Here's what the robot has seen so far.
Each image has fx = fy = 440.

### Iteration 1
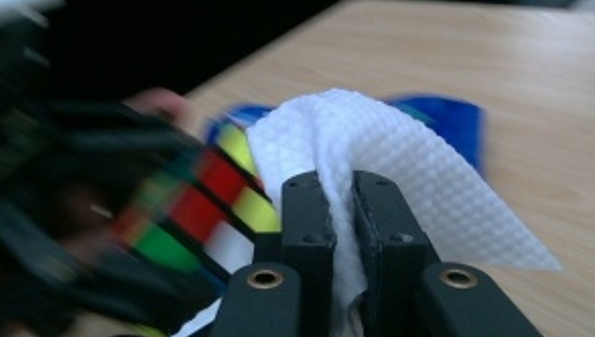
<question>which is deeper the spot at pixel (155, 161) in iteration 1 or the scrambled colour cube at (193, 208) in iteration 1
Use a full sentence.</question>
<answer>Ranking the spot at pixel (155, 161) in iteration 1 and the scrambled colour cube at (193, 208) in iteration 1 by depth, the farther comes out as the spot at pixel (155, 161) in iteration 1.</answer>

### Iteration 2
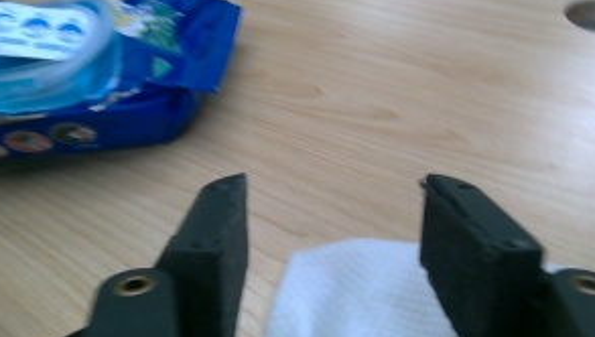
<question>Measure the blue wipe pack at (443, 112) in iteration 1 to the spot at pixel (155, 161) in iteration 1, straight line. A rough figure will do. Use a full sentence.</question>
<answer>The vector from the blue wipe pack at (443, 112) in iteration 1 to the spot at pixel (155, 161) in iteration 1 has a length of 210 mm.</answer>
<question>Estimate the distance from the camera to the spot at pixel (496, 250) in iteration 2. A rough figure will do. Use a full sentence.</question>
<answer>The estimated depth of the spot at pixel (496, 250) in iteration 2 from the camera is 71 mm.</answer>

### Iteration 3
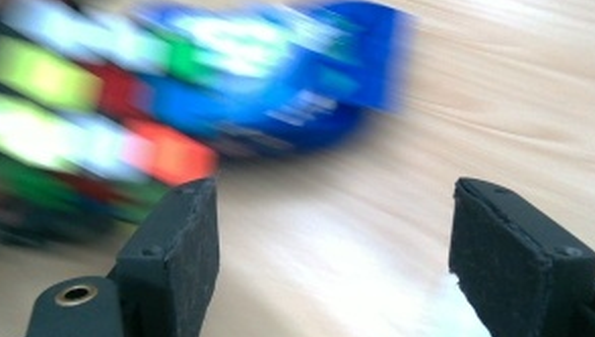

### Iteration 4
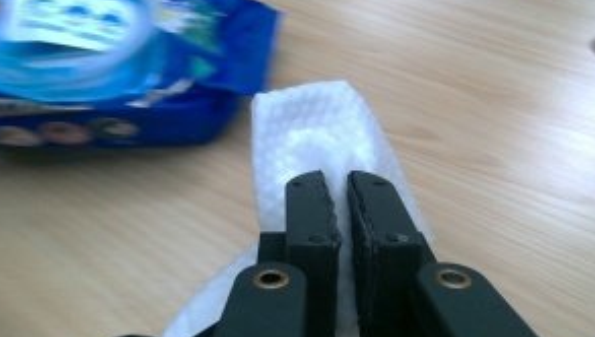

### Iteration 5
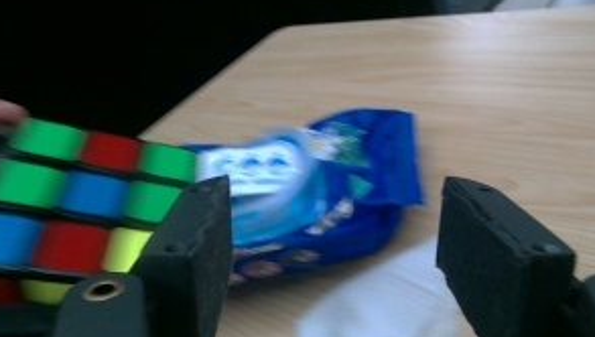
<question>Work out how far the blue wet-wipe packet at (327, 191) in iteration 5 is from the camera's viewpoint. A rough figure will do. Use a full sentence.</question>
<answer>The z-distance from the camera to the blue wet-wipe packet at (327, 191) in iteration 5 is 279 mm.</answer>
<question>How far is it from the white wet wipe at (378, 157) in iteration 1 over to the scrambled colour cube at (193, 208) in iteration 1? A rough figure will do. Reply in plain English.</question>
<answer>Straight-line distance, the white wet wipe at (378, 157) in iteration 1 to the scrambled colour cube at (193, 208) in iteration 1: 66 mm.</answer>
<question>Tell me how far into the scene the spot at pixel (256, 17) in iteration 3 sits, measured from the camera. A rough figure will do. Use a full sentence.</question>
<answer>The spot at pixel (256, 17) in iteration 3 sits 302 mm from the camera.</answer>
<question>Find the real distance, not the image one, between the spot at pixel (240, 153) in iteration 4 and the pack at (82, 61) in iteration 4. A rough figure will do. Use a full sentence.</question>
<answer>The distance from the spot at pixel (240, 153) in iteration 4 to the pack at (82, 61) in iteration 4 is 94 mm.</answer>
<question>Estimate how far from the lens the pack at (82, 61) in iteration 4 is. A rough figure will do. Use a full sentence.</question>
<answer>The distance between the camera and the pack at (82, 61) in iteration 4 comes out to 230 mm.</answer>
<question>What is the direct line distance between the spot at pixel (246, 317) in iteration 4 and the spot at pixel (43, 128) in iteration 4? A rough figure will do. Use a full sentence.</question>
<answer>Going straight from the spot at pixel (246, 317) in iteration 4 to the spot at pixel (43, 128) in iteration 4 covers 193 mm.</answer>
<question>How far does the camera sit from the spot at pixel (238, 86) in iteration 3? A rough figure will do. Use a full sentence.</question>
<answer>The spot at pixel (238, 86) in iteration 3 lies at roughly 278 mm from the camera.</answer>
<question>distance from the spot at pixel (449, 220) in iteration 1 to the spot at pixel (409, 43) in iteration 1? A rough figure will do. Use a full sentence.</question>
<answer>The spot at pixel (409, 43) in iteration 1 lies at a distance from the spot at pixel (449, 220) in iteration 1 of about 401 mm.</answer>
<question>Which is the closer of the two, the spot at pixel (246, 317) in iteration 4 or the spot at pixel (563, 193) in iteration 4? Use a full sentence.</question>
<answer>Weighing the spot at pixel (246, 317) in iteration 4 against the spot at pixel (563, 193) in iteration 4 for camera distance, the nearer is the spot at pixel (246, 317) in iteration 4.</answer>
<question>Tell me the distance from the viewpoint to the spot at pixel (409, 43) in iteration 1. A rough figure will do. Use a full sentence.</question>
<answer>The spot at pixel (409, 43) in iteration 1 sits 487 mm from the camera.</answer>
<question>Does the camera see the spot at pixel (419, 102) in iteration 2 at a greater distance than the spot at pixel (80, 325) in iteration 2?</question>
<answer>yes</answer>
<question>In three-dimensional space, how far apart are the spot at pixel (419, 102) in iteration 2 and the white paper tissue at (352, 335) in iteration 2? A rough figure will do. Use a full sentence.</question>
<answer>From the spot at pixel (419, 102) in iteration 2 to the white paper tissue at (352, 335) in iteration 2 it is 147 mm.</answer>
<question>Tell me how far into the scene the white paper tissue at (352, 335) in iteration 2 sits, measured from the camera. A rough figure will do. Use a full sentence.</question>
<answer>The scene depth at the white paper tissue at (352, 335) in iteration 2 is 165 mm.</answer>
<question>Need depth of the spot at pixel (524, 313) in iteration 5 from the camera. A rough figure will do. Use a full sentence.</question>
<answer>Judging by eye, the spot at pixel (524, 313) in iteration 5 is 71 mm from the camera.</answer>
